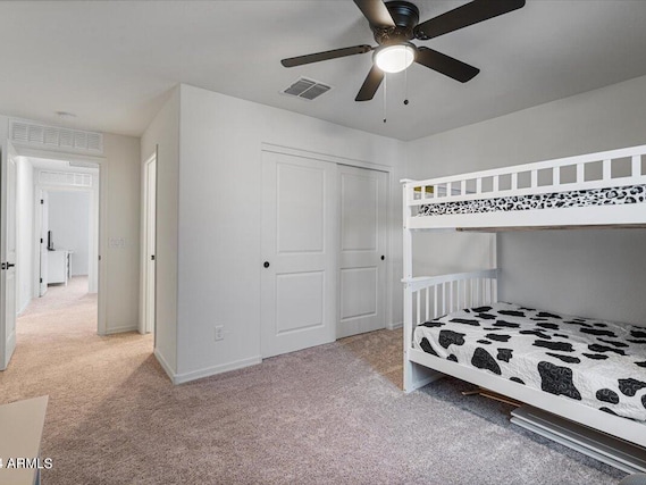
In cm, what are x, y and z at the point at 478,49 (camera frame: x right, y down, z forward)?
(98, -122, 214)

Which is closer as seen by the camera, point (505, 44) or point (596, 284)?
point (505, 44)

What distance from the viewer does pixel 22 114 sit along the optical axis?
336 cm

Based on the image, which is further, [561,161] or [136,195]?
[136,195]

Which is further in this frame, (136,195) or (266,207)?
(136,195)

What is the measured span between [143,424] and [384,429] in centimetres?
143

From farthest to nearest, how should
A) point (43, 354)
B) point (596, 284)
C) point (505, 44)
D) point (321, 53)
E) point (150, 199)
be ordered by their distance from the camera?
point (150, 199), point (43, 354), point (596, 284), point (505, 44), point (321, 53)

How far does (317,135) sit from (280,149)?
0.45m

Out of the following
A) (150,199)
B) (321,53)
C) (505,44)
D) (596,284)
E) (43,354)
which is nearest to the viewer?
(321,53)

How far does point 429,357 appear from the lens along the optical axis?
2.35m

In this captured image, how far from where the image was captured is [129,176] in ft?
13.4

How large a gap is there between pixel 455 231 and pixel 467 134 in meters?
1.06

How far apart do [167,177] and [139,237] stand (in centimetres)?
158

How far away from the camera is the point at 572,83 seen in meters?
2.55

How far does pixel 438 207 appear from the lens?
2.40 m

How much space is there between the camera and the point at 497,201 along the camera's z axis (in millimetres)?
2085

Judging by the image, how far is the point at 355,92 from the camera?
281cm

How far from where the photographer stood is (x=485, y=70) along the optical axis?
7.92ft

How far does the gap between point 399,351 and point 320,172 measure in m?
1.94

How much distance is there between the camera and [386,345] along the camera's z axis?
3.47m

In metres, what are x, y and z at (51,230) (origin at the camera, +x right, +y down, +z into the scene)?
(-6.43, -0.30, 8.38)

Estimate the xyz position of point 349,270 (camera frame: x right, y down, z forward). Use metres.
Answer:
(0.29, 0.31, 3.80)

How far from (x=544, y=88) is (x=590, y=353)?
2.02 metres
